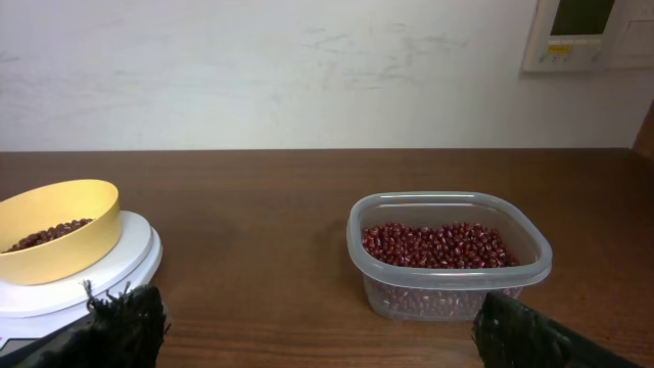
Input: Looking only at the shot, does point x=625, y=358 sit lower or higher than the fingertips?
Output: Point x=625, y=358 is lower in the shot.
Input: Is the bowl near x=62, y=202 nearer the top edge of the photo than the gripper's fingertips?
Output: Yes.
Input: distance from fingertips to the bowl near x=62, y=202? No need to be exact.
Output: The bowl near x=62, y=202 is 38 centimetres away.
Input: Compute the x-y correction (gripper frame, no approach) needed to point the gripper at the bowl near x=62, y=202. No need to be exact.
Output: The gripper should go 28 centimetres to the left and 9 centimetres down.
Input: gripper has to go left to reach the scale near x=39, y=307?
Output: Yes.
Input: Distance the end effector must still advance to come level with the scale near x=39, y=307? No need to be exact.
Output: 13 centimetres more.
